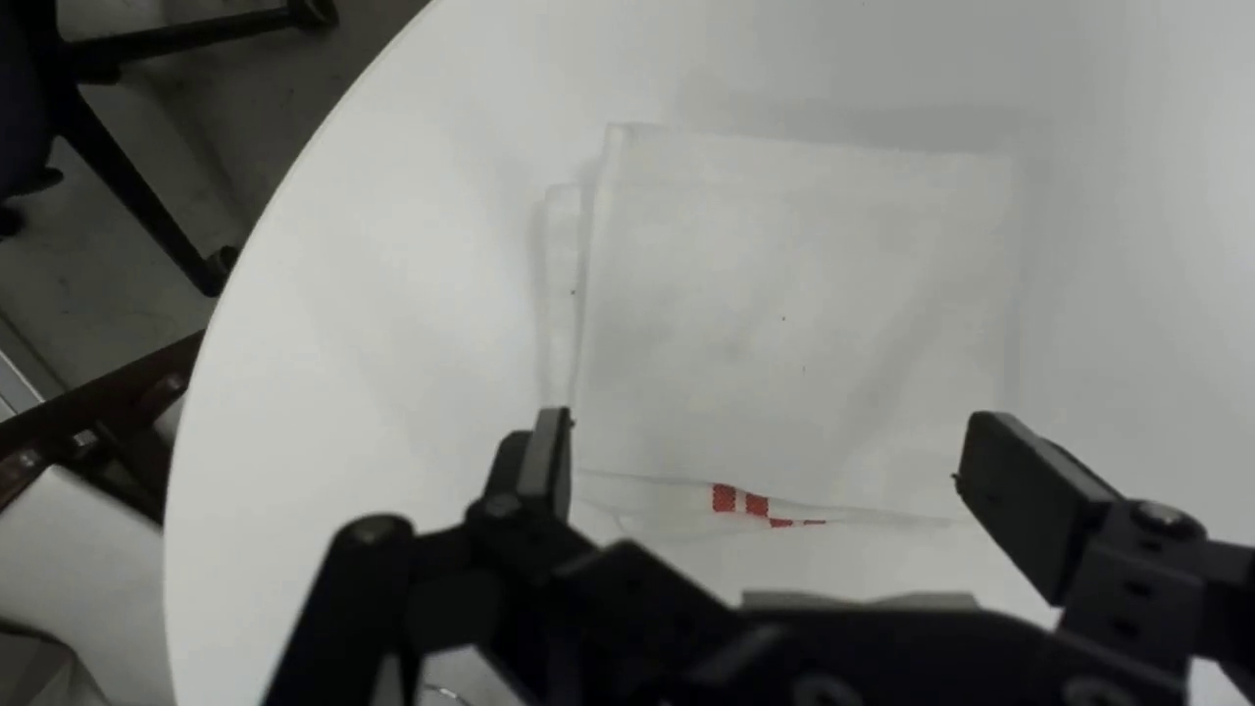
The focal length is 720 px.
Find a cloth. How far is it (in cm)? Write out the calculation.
Pixel: (795, 349)
Edge pixels: (585, 302), (1008, 340)
Apparent size = √((1008 - 585)² + (340 - 302)²) = 425 px
True size ≈ 17.3 cm
Depth = focal length · true size / apparent size = 720 · 17.3 / 425 = 29.3 cm
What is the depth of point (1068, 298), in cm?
28.1
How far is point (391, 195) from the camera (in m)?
0.305
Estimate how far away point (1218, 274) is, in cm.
27.1
